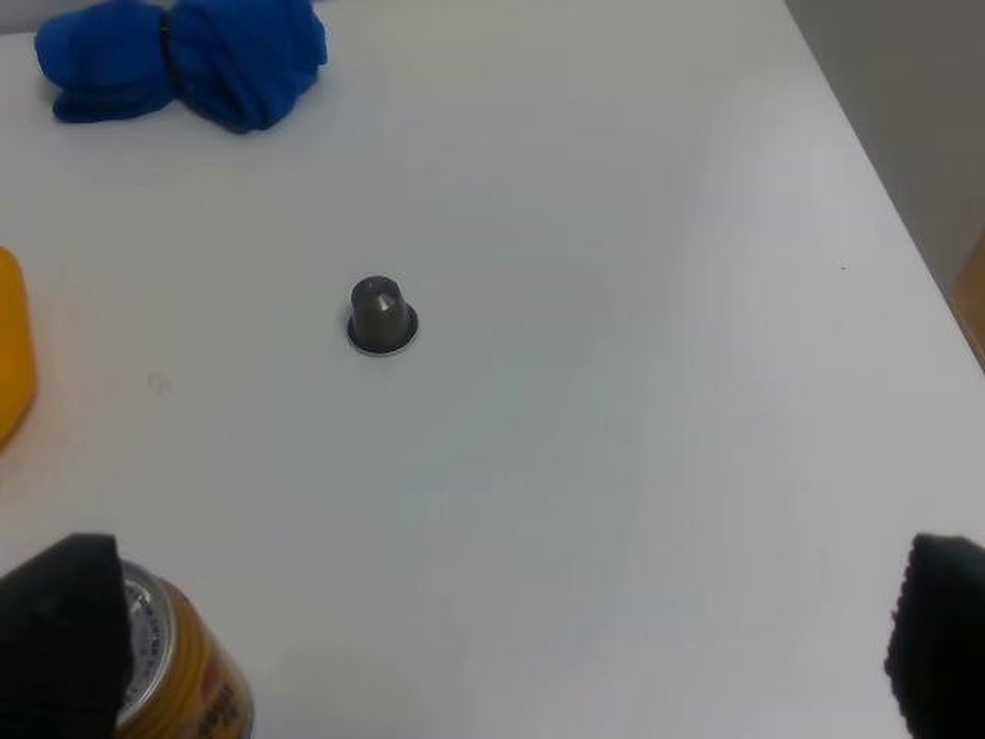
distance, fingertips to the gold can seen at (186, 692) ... 21 cm
